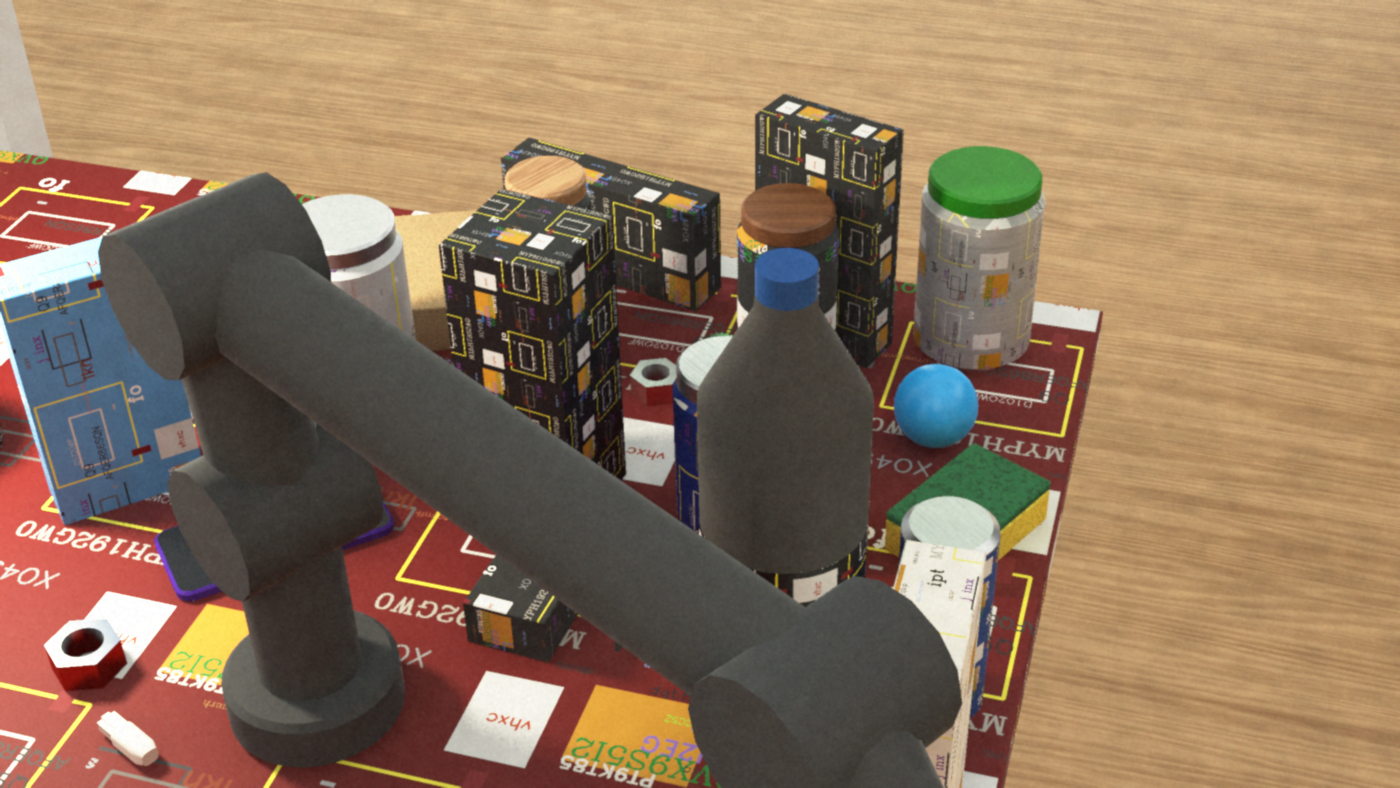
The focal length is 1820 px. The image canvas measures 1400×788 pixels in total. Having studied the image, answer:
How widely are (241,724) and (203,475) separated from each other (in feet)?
0.555

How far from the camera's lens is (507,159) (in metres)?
1.399

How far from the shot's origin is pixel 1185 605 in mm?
2390

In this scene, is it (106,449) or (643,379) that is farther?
(643,379)

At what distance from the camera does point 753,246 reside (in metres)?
1.217

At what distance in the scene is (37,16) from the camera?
12.769 feet

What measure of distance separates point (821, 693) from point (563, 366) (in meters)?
0.425

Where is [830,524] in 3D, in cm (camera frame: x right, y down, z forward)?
(6.5, 6.5, 90.4)

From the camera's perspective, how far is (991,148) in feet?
4.209

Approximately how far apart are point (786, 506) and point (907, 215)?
92.26 inches

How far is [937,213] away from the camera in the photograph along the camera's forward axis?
1250 mm

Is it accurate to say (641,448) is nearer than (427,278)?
Yes

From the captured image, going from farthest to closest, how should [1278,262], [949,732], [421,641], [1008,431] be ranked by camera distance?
[1278,262] → [1008,431] → [421,641] → [949,732]

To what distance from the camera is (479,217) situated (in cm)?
110.3

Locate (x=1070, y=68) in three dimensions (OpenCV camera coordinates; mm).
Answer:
(735, -646, 3617)

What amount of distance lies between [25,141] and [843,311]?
166.5cm

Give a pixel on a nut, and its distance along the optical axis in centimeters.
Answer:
(653,381), 128.1 centimeters

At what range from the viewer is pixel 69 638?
1085 mm
